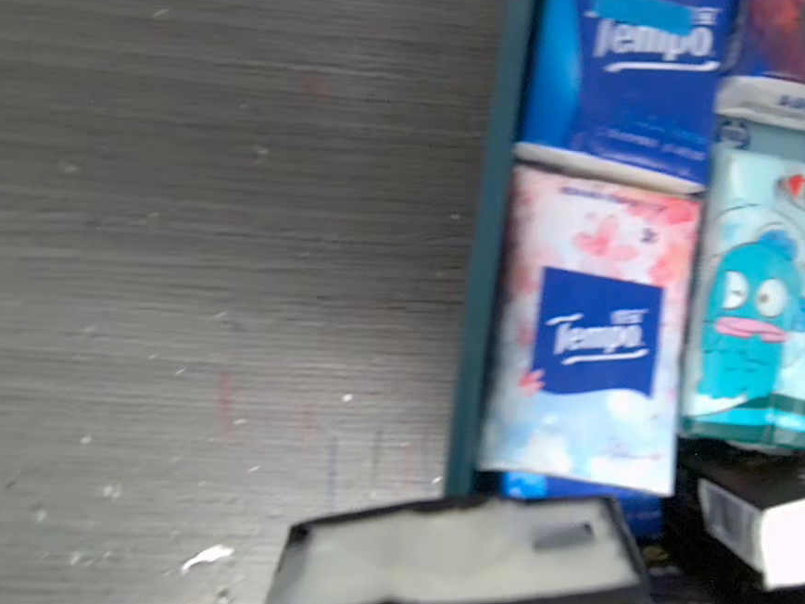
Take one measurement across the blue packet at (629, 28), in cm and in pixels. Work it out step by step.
Physical span ≈ 5.0 cm
Opposite edges: (541, 13), (726, 46)
Span in pixels = √((726 − 541)² + (46 − 13)²) = 188 px
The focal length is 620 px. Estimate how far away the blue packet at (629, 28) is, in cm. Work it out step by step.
Depth = focal length × physical span / span in pixels = 620 × 5.0 / 188 = 16.5 cm
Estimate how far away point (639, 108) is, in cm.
16.0
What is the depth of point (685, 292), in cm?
16.1
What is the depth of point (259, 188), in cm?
20.8
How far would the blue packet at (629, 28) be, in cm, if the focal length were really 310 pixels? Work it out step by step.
Depth = focal length × physical span / span in pixels = 310 × 5.0 / 188 = 8.2 cm
